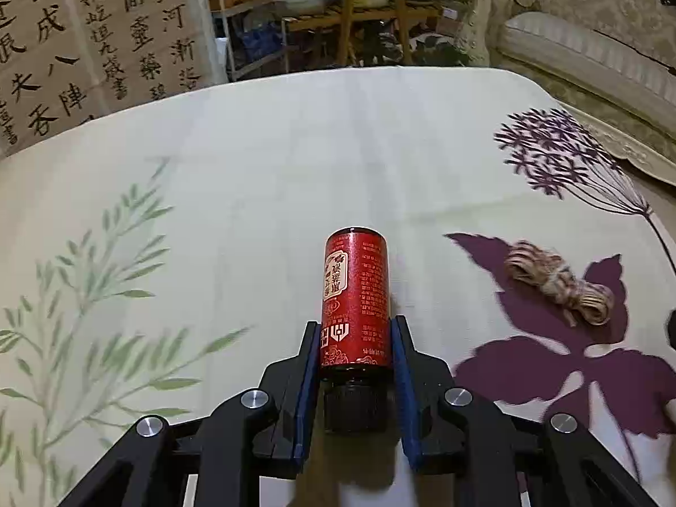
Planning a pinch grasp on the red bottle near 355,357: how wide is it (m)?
Just about 0.021 metres.
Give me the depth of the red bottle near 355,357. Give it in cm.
That's 9.9 centimetres.
